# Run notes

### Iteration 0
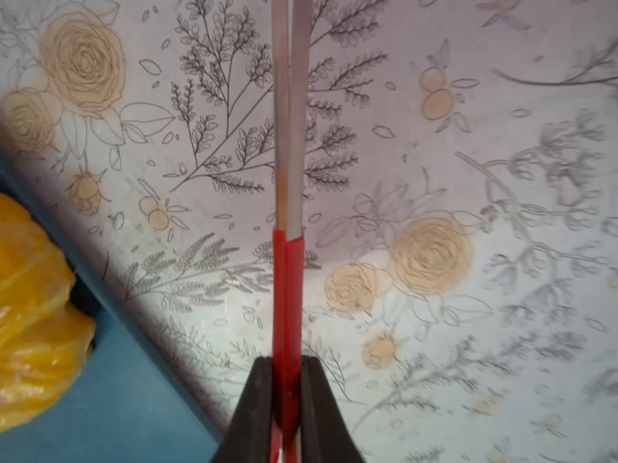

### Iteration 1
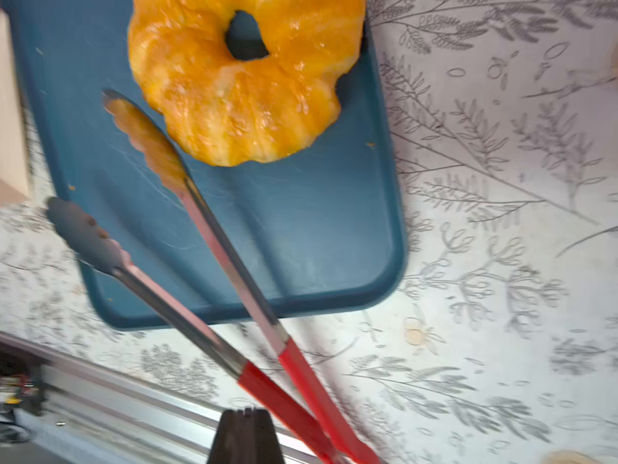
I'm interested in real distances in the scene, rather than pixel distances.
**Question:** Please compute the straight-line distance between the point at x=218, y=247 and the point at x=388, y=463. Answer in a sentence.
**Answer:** Between the point at x=218, y=247 and the point at x=388, y=463, the distance is 18.7 centimetres.

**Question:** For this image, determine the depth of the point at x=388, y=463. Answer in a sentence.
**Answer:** The point at x=388, y=463 has a depth from the camera of 25.0 centimetres.

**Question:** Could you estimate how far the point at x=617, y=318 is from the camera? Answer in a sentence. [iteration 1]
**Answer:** The camera sees the point at x=617, y=318 at a depth of 20.7 centimetres.

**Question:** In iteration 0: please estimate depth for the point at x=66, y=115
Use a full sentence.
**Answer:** The distance from the camera to the point at x=66, y=115 comes out to 10.9 centimetres.

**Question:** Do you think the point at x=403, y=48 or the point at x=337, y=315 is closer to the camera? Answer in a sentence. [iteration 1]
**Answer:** Between the point at x=403, y=48 and the point at x=337, y=315, the one closer to the camera is the point at x=403, y=48.

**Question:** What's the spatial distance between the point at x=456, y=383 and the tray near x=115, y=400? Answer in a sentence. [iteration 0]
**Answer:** The estimated distance from the tray near x=115, y=400 to the point at x=456, y=383 is 19.8 centimetres.

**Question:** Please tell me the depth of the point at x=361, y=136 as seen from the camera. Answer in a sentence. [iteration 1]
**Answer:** The estimated depth of the point at x=361, y=136 from the camera is 21.0 centimetres.

